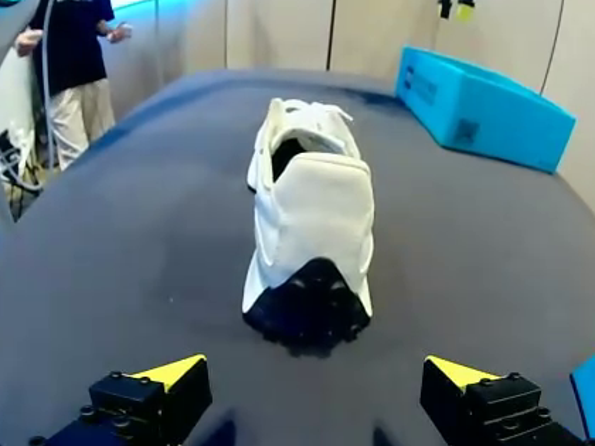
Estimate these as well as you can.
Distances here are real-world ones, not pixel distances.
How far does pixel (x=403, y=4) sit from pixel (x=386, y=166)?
Approximately 163.5 cm.

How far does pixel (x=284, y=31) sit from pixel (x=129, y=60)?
Approximately 111.9 cm.

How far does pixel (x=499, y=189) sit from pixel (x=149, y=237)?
Approximately 46.3 cm.

